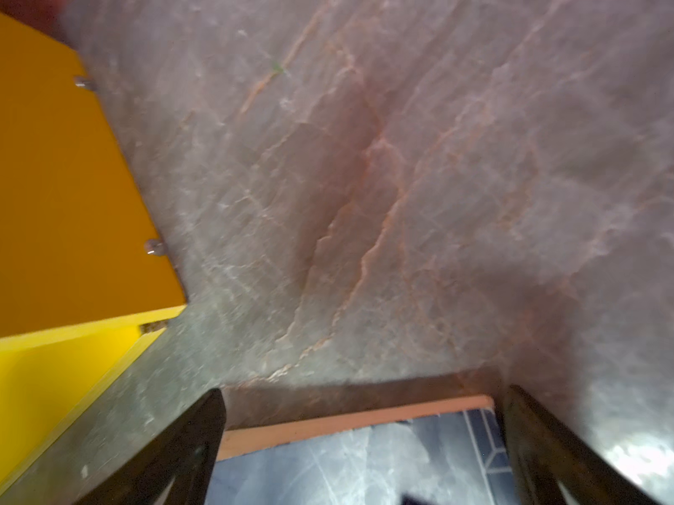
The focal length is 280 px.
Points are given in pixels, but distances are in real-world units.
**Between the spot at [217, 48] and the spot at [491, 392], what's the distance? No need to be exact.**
8 inches

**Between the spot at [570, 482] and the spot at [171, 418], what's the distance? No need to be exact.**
7 inches

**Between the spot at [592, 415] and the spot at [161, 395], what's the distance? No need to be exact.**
8 inches

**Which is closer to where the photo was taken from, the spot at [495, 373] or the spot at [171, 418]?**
the spot at [495, 373]

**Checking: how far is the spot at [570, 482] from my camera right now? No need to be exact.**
2 inches

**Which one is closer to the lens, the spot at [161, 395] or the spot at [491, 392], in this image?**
the spot at [491, 392]

